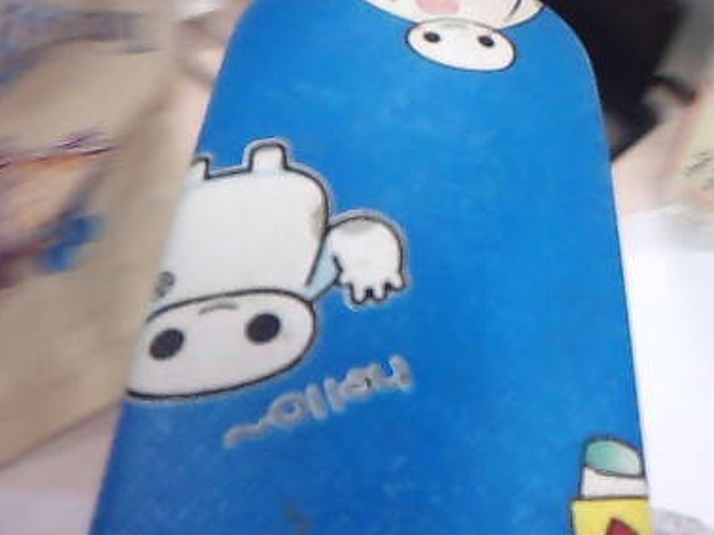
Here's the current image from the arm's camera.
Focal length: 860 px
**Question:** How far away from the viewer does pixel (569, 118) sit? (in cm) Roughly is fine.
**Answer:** approx. 10 centimeters

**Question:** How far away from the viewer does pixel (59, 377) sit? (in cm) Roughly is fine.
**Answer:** approx. 45 centimeters

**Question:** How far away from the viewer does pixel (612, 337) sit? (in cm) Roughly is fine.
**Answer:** approx. 9 centimeters

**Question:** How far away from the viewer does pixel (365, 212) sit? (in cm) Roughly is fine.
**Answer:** approx. 9 centimeters

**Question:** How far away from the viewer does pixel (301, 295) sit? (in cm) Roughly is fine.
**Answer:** approx. 9 centimeters

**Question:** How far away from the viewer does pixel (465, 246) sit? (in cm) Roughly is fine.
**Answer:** approx. 9 centimeters

